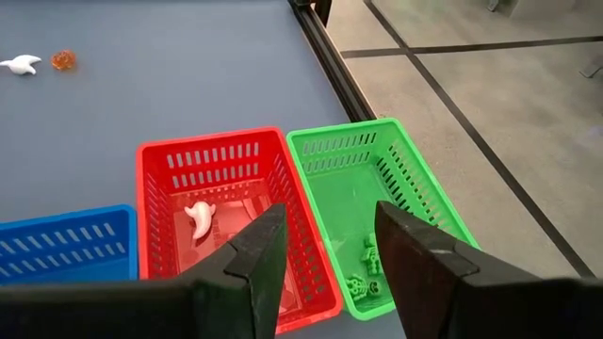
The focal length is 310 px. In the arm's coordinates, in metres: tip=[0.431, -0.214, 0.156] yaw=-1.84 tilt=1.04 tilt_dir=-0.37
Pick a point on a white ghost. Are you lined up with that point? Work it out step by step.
White ghost: pixel (201, 219)
Spot straight below the gripper: (279, 320)
Error right in the picture: about -0.068 m
Error up in the picture: about 0.070 m
Picture right, in the arm's axes = (cos(yaw), sin(yaw)) = (cos(-1.84), sin(-1.84)) = (-0.266, -0.964)
Picture up, in the arm's axes = (-sin(yaw), cos(yaw)) = (0.964, -0.266)
Move = error right * picture right + error up * picture up = -0.068 * (-0.266, -0.964) + 0.070 * (0.964, -0.266) = (0.086, 0.047) m
Target = tip + move = (0.431, -0.214) + (0.086, 0.047) = (0.517, -0.167) m
Length of the move = sqrt(0.086^2 + 0.047^2) = 0.098 m
Lined up (within 0.02 m)? 0.098 >= 0.02, so no
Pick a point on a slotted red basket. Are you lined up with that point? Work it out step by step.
Slotted red basket: pixel (161, 165)
Spot straight below the gripper: (279, 320)
Error right in the picture: about -0.102 m
Error up in the picture: about 0.100 m
Picture right, in the arm's axes = (cos(yaw), sin(yaw)) = (cos(-1.84), sin(-1.84)) = (-0.266, -0.964)
Picture up, in the arm's axes = (-sin(yaw), cos(yaw)) = (0.964, -0.266)
Move = error right * picture right + error up * picture up = -0.102 * (-0.266, -0.964) + 0.100 * (0.964, -0.266) = (0.124, 0.072) m
Target = tip + move = (0.431, -0.214) + (0.124, 0.072) = (0.555, -0.142) m
Length of the move = sqrt(0.124^2 + 0.072^2) = 0.143 m
Lined up (within 0.02 m)? 0.143 >= 0.02, so no
